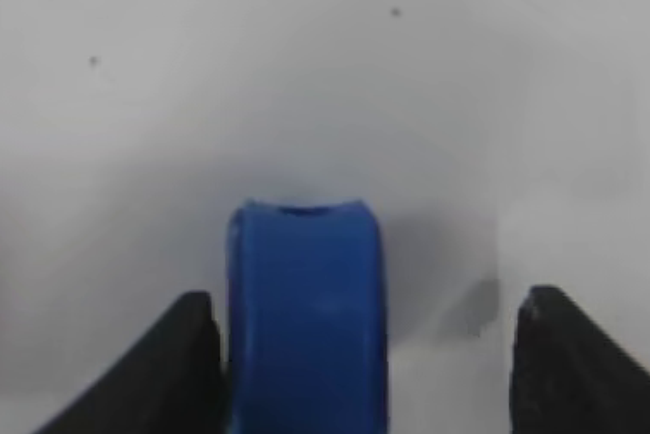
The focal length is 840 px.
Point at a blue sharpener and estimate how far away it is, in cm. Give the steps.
Location: (306, 267)
Opposite edges: (230, 371), (386, 372)
Apparent size = sqrt((386 - 230)^2 + (372 - 371)^2) = 156 px
True size: about 1.9 cm
Depth = focal length * true size / apparent size = 840 * 1.9 / 156 = 10.2 cm
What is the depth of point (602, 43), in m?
0.13
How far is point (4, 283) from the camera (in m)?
0.13
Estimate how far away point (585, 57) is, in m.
0.13
